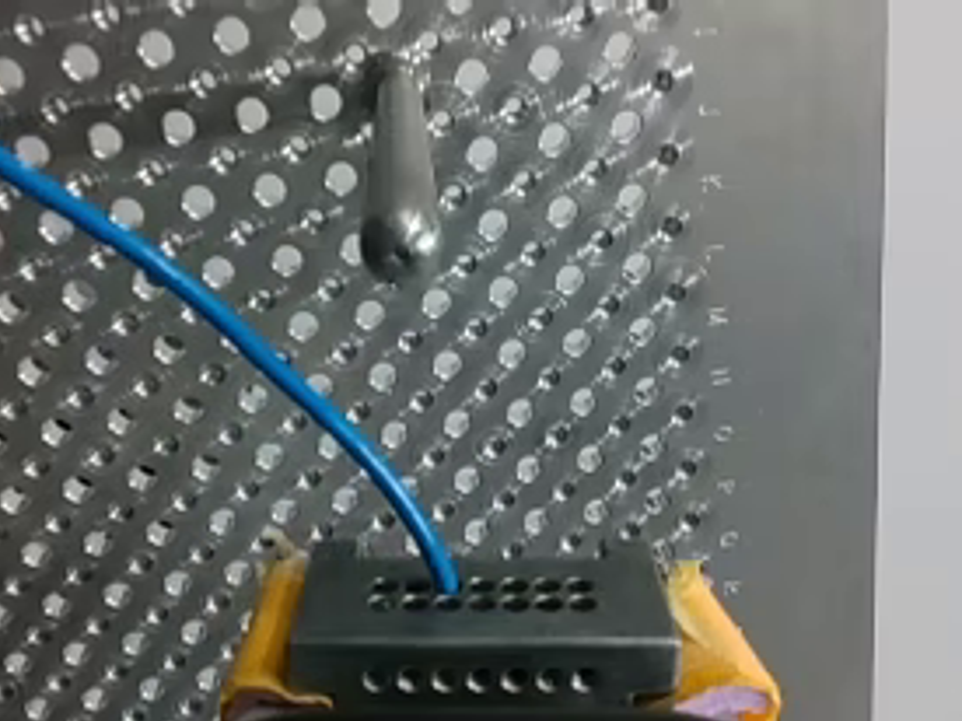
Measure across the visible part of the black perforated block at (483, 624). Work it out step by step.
Real span ≈ 4.0 cm
Edges: (292, 624), (673, 624)
Span in the image = 673 − 292 = 381 px
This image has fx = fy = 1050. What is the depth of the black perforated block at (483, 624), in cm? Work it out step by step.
Distance from the camera = focal length × real span / span in the image = 1050 × 4.0 / 381 = 11.0 cm
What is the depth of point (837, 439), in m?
0.339
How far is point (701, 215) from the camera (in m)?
0.303
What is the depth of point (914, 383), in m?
1.058
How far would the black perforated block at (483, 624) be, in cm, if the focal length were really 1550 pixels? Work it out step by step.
Distance from the camera = focal length × real span / span in the image = 1550 × 4.0 / 381 = 16.3 cm
